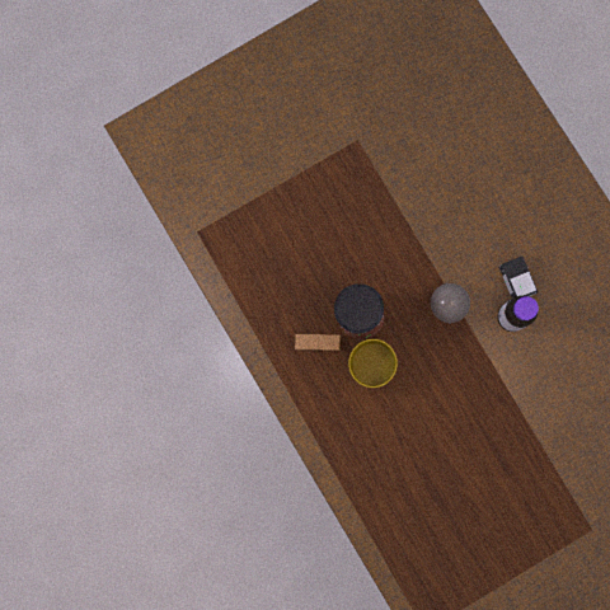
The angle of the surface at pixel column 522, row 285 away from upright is 90°.
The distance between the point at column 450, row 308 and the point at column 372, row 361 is 13.9 cm.
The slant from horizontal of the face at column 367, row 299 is 0°.
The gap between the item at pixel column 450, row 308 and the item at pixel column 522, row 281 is 6.1 cm.
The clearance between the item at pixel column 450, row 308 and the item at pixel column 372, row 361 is 7.8 cm.
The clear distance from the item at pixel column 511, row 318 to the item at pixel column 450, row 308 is 4.4 cm.
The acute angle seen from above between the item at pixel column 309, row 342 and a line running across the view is 2°.
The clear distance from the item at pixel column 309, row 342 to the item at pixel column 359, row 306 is 0.8 cm.
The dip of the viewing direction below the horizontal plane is 82°.
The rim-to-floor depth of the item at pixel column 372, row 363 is 4.9 cm.
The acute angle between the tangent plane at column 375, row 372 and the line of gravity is 90°.
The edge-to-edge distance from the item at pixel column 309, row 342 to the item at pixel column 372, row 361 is 2.0 cm.
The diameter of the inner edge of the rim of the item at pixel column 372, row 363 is 6.3 cm.
